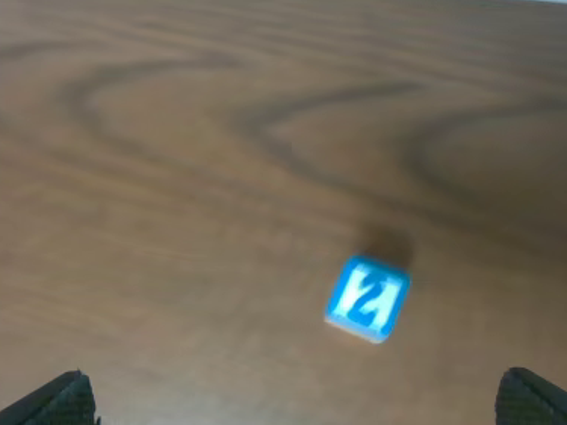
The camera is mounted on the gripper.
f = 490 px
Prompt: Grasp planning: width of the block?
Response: 3.0 cm

